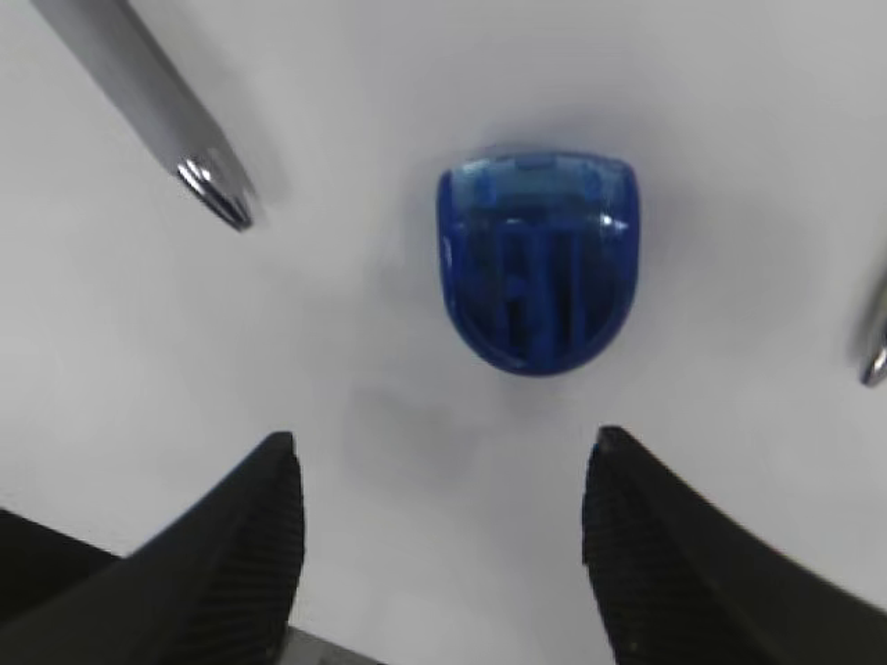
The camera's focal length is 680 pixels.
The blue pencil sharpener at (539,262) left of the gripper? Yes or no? no
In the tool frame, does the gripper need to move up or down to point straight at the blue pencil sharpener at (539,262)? In gripper coordinates, the vertical direction toward the blue pencil sharpener at (539,262) is up.
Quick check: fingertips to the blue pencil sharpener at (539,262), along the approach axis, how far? The blue pencil sharpener at (539,262) is 1.7 centimetres ahead.
